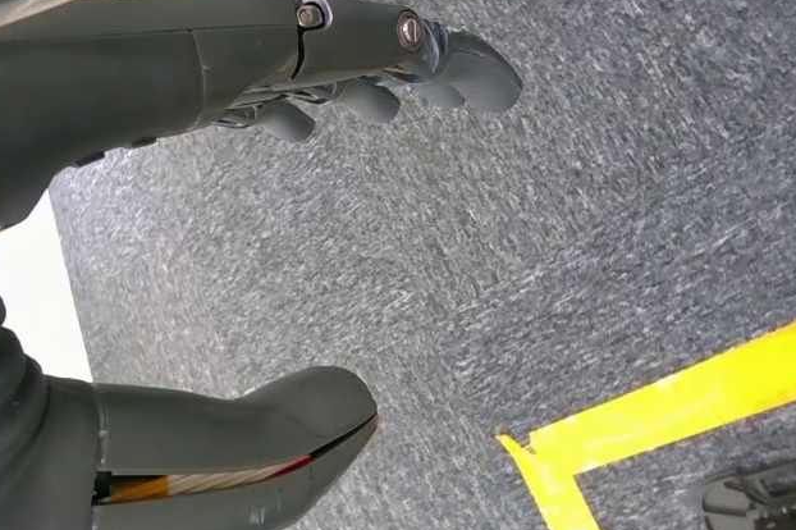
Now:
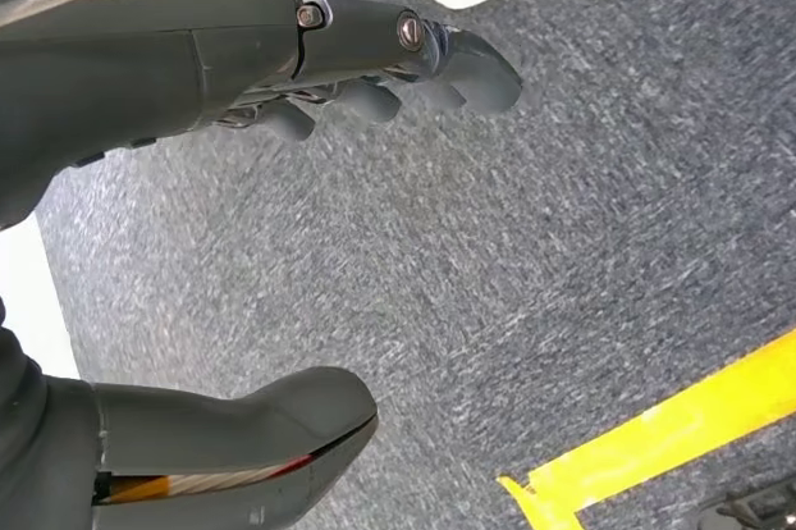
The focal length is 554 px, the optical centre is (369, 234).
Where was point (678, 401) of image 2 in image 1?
[697, 372]
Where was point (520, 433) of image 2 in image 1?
[525, 392]
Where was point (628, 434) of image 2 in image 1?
[640, 402]
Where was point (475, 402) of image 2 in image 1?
[480, 358]
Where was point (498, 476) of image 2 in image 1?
[497, 434]
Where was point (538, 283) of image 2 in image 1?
[560, 240]
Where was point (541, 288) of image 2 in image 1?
[563, 246]
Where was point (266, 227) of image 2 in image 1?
[276, 165]
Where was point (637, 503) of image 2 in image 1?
[641, 471]
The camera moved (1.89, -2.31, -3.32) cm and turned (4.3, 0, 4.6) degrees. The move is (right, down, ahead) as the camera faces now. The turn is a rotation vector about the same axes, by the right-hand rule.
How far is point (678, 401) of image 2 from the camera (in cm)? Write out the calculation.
Same point in image 1: (697, 372)
Lens distortion: small
Without the rotation = (697, 372) rotated by (-4.3, 0, -4.6) degrees = (715, 389)
Parallax in x = 715 − 678 = 37 px
Pixels from centre = 715 − 369 = 346 px
Depth = (focal length × move right − pixels from centre × move ahead) ÷ parallax = (554 × 1.89 − 346 × (-3.32)) ÷ 37 = (1047.06 − (-1148.72)) ÷ 37 = 2195.78 ÷ 37 = 59.3 cm
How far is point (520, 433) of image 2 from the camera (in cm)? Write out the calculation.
Same point in image 1: (525, 392)
Lens distortion: small
Without the rotation = (525, 392) rotated by (-4.3, 0, -4.6) degrees = (543, 424)
Parallax in x = 543 − 520 = 23 px
Pixels from centre = 543 − 369 = 174 px
Depth = (focal length × move right − pixels from centre × move ahead) ÷ parallax = (554 × 1.89 − 174 × (-3.32)) ÷ 23 = (1047.06 − (-577.68)) ÷ 23 = 1624.74 ÷ 23 = 70.6 cm
